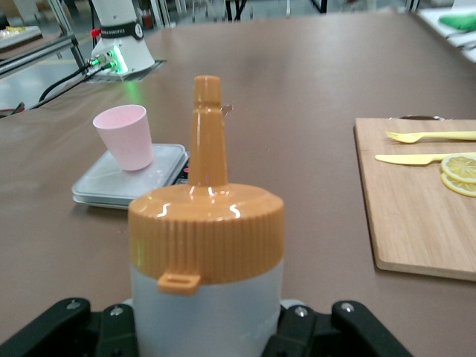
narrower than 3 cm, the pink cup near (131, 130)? No
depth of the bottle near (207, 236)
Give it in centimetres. 8.0 cm
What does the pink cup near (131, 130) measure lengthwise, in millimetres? 101 mm
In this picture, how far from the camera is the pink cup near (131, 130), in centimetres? 40.2 cm
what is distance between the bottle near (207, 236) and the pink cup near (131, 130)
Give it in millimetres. 363 mm
